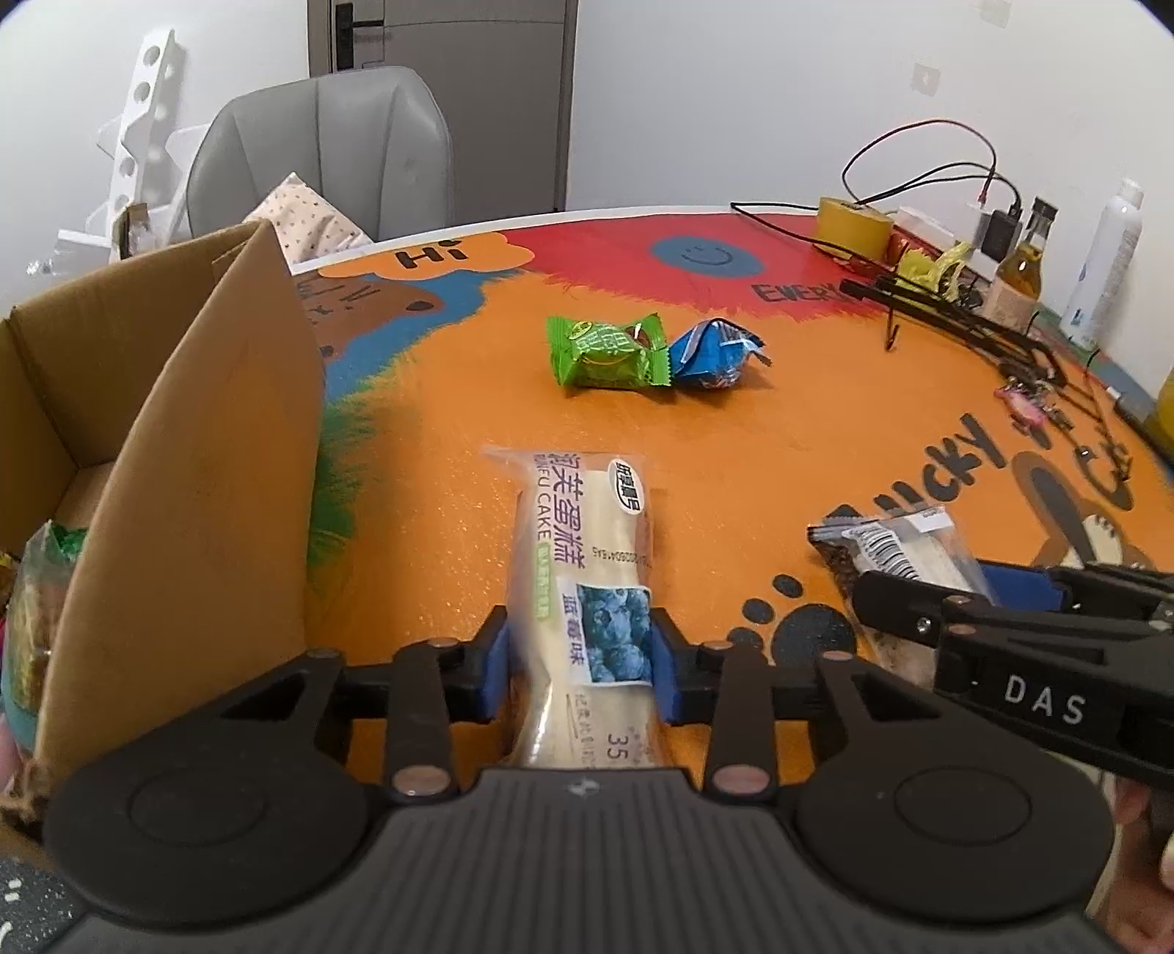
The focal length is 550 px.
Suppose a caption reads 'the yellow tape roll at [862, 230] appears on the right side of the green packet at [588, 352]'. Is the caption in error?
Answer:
no
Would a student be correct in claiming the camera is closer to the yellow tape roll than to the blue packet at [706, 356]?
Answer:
no
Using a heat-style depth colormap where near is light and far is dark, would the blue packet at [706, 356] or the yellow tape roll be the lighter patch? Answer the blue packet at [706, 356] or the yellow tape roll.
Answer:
the blue packet
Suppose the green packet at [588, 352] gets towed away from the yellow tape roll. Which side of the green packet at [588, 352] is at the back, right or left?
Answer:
right
